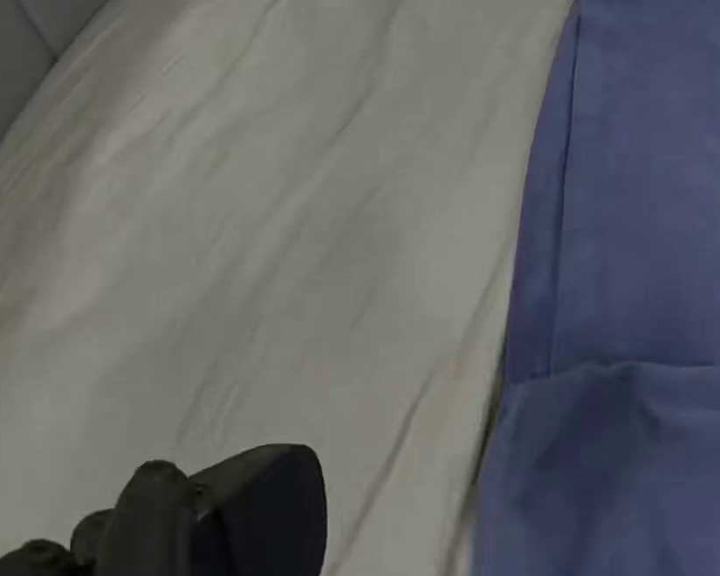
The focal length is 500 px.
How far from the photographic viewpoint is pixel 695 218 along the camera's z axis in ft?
0.55

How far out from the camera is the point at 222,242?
0.25 m

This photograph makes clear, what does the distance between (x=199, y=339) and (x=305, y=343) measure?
57mm

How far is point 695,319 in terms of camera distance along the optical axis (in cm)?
15.4

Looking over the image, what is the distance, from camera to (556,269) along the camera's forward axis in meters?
0.18

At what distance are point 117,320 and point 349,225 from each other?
13.9 centimetres

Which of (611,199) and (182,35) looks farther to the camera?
(182,35)

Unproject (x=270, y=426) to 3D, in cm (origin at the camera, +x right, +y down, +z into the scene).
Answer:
(-3.9, 5.5, 20.1)

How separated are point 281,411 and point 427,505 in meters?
0.07

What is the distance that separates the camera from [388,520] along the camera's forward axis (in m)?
0.17

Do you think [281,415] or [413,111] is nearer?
[281,415]

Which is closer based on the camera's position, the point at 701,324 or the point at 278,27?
the point at 701,324

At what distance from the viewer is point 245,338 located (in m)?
0.22

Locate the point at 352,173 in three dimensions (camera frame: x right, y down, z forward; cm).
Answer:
(-0.5, -5.5, 23.9)

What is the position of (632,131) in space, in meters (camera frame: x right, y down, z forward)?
(0.122, -0.073, 0.196)

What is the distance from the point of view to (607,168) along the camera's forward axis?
192 millimetres

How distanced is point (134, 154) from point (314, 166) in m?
0.15

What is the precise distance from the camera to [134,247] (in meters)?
0.28

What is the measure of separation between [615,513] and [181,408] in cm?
18.2

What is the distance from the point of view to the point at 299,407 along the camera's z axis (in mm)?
200

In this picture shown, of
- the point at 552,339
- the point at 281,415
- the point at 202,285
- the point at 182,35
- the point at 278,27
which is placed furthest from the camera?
the point at 182,35

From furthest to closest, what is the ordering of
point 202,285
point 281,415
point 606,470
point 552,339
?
point 202,285 → point 281,415 → point 552,339 → point 606,470

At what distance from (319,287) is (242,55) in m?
0.20
